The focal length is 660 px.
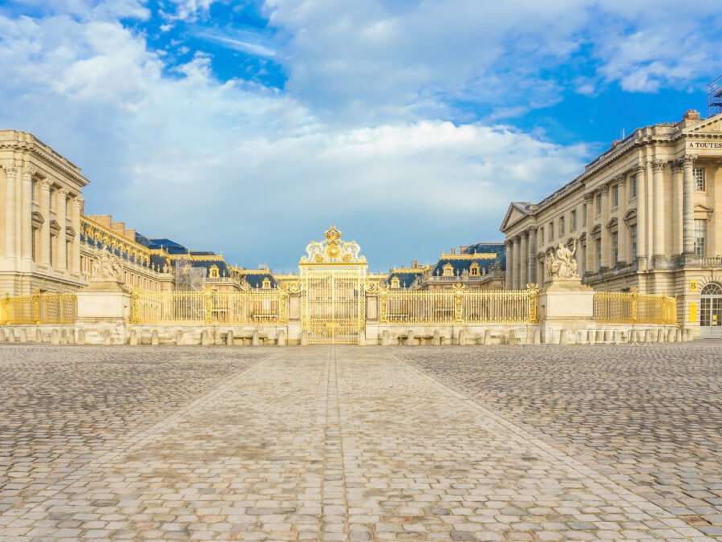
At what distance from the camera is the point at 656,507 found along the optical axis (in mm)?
5086

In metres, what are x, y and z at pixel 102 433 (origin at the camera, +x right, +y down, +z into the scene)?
(-3.09, 1.93, 7.78)

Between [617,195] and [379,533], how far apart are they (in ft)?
181

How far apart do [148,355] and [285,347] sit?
22.2ft

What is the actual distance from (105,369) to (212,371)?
268cm

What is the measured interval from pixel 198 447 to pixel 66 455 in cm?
131

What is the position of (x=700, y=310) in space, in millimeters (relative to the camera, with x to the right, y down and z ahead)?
(23138, 2685, 45942)

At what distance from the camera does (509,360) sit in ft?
62.1

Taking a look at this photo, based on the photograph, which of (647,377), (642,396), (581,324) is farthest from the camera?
(581,324)

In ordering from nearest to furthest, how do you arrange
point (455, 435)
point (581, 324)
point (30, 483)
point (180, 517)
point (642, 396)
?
point (180, 517) < point (30, 483) < point (455, 435) < point (642, 396) < point (581, 324)

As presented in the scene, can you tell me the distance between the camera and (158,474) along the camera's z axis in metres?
5.92

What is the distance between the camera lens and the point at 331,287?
2941 cm

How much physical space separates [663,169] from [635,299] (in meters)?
22.6

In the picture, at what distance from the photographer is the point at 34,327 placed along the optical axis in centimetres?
3195

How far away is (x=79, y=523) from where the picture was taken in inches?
182

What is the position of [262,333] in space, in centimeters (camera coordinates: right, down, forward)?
(-429, 273, 2873)

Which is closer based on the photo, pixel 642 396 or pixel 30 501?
pixel 30 501

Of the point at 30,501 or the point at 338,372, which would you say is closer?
the point at 30,501

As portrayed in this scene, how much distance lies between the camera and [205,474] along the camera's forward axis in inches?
232

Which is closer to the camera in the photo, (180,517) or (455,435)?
(180,517)

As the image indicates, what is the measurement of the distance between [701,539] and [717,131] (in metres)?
49.4

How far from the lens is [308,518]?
4.74m

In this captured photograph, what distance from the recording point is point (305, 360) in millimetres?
19142
